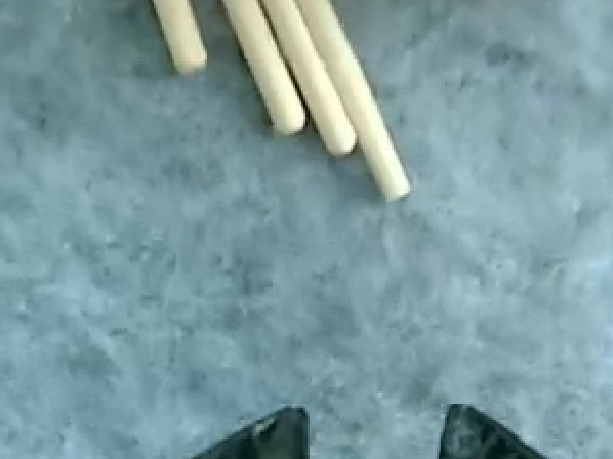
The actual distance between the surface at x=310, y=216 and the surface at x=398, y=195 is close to 1.6 cm.
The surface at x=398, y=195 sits 16.4 cm from the camera.
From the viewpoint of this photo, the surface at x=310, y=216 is 16.3 cm away.
